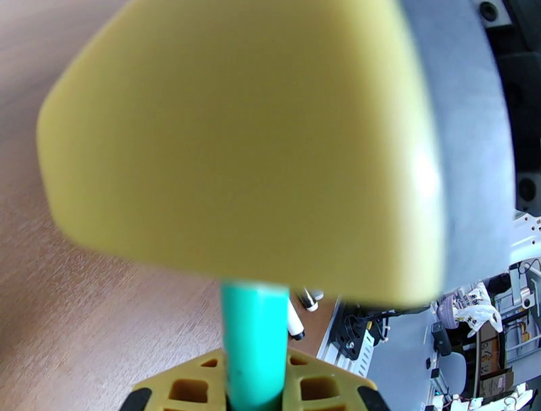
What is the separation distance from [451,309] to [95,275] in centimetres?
87.9

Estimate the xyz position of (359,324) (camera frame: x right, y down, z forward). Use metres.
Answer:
(0.147, 0.159, 0.372)

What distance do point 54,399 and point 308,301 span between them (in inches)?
11.40

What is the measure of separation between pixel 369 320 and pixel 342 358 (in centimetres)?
8.4

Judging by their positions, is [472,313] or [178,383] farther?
[472,313]

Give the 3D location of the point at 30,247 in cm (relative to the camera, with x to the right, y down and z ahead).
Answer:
(-16.7, 2.4, 15.6)

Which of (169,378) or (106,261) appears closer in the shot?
(169,378)

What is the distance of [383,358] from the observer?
40.9 cm

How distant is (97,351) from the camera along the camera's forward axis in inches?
6.45

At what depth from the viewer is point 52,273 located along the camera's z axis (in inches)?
6.40

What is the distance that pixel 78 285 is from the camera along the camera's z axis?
0.174 m

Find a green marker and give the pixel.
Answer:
(253,339)

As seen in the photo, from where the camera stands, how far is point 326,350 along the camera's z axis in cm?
32.3

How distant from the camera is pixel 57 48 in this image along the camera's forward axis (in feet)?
0.695

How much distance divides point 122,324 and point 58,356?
0.201 ft

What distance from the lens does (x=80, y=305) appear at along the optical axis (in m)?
0.169

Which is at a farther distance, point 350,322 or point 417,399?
point 417,399

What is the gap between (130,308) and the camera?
0.197m
